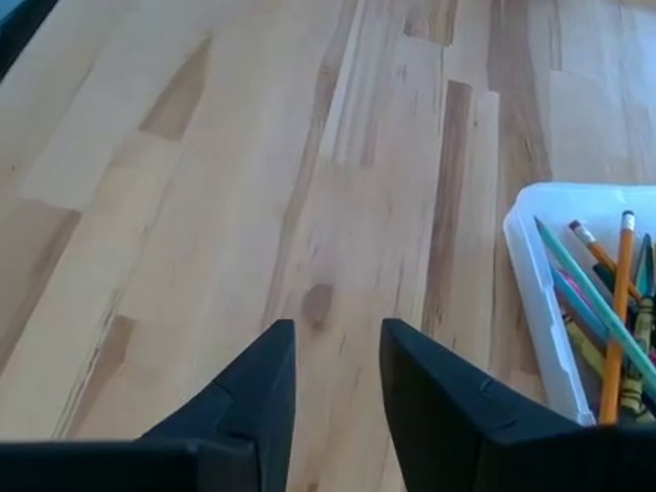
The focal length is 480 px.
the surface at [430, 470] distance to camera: 3 in.
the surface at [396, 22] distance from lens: 17 in.
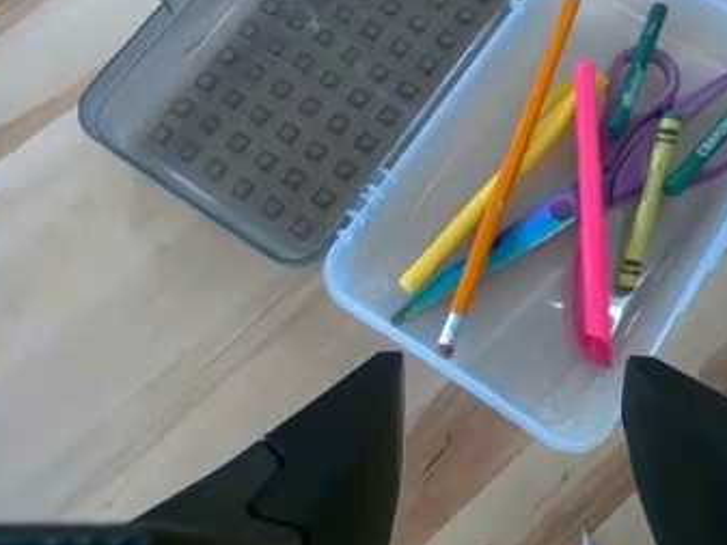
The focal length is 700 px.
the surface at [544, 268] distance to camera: 12 in.
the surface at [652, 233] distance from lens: 12 in.
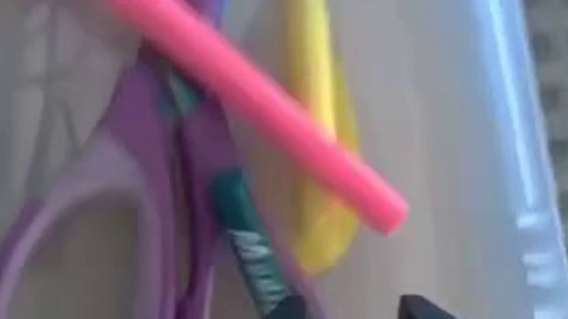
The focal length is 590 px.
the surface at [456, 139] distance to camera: 6 in.
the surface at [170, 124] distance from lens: 5 in.
